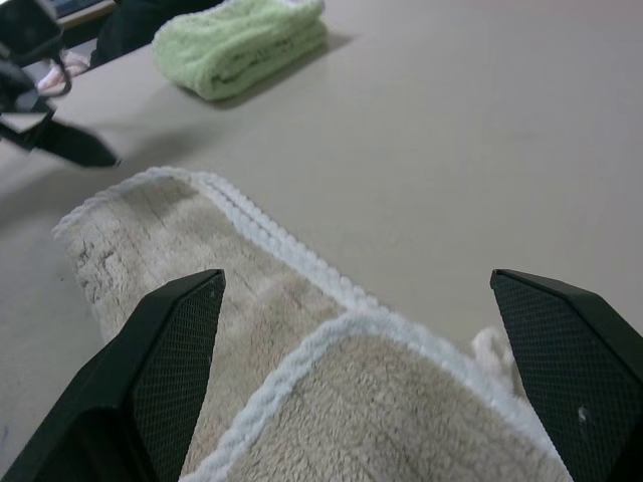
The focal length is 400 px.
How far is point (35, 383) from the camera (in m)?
0.19
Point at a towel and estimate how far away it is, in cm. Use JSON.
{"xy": [217, 50], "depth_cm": 35.9}
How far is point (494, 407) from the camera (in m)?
0.13
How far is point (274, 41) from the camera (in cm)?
38.6
